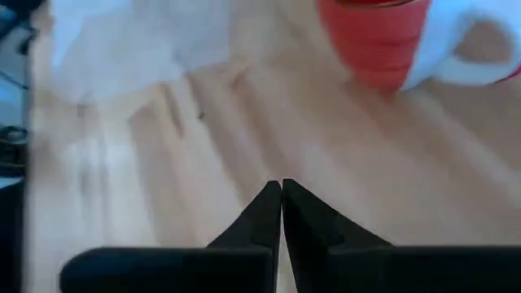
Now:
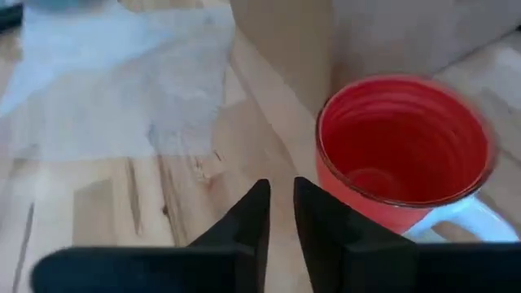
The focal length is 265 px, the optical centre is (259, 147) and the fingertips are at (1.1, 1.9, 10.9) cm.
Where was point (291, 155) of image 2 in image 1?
[309, 35]
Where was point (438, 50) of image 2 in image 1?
out of view
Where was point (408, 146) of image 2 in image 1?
out of view
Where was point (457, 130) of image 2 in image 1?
out of view
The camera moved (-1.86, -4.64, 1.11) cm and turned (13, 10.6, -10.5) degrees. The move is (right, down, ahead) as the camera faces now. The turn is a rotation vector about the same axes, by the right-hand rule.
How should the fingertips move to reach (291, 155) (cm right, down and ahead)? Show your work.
In image 1: (309, 35)
Lens distortion: small
With the camera's turn undone = (309, 35) rotated by (-13, -10.6, 10.5) degrees = (271, 108)
Shift in y = 108 - 155 = -47 px
Pixels from centre = 108 - 147 = -39 px
Depth = (focal length * move down - pixels from centre * move ahead) / shift = (265 * (-4.64) - (-39) * 1.11) / (-47) = (-1229.6 - (-43.29)) / (-47) = -1186.31 / (-47) = 25.2 cm
Right of the camera = (x - centre x) * depth / focal length = (291 - 259) * 25.2 / 265 = 3.0 cm
Down from the camera = (y - centre y) * depth / focal length = (155 - 147) * 25.2 / 265 = 0.8 cm
Offset = (right, down, depth) - fingertips = (3.0, 0.8, 25.2) - (1.1, 1.9, 10.9) = (1.9, -1.1, 14.3) cm
Between the fingers? no
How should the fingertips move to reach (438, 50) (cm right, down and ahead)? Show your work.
In image 1: out of view, so can't triangulate
Estimated depth: about 26.6 cm
Right of the camera: about 18.2 cm
Down from the camera: about -9.9 cm
Offset = (right, down, depth) - fingertips = (18.2, -9.9, 26.6) - (1.1, 1.9, 10.9) = (17.1, -11.8, 15.7) cm
Between the fingers? no
